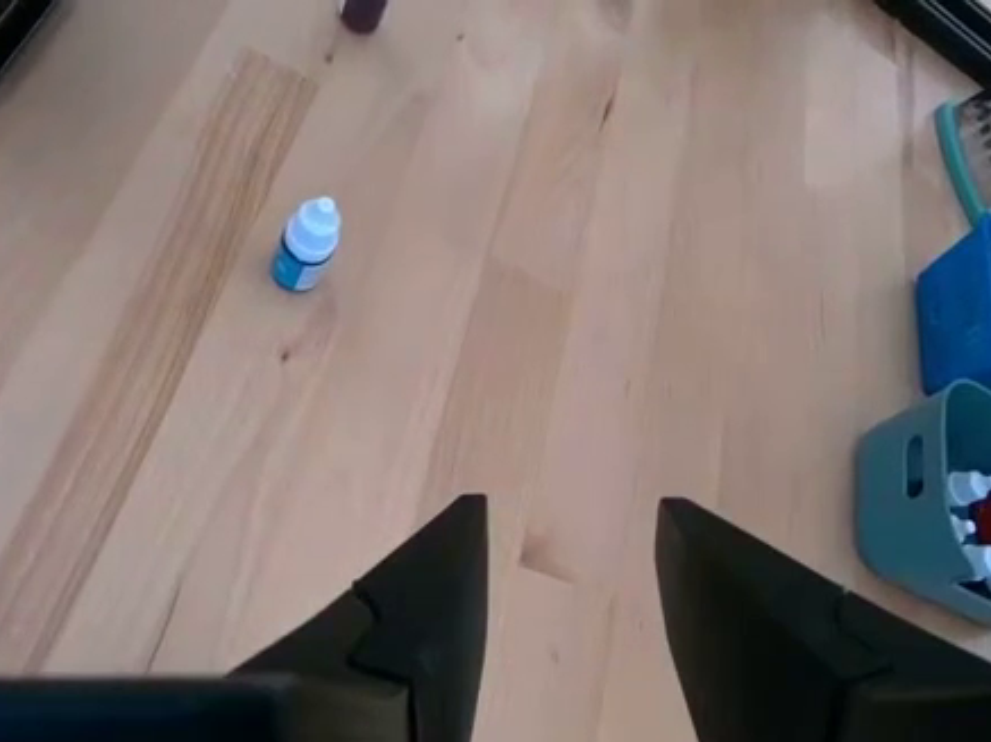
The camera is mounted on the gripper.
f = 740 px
**To slide the blue bin at pixel (960, 302) toward the centre of the photo, which side of it should you push on, right or left?**
right

**Would the blue bin at pixel (960, 302) be cut away before the middle if you cropped the photo bit by bit from its right side?**
yes

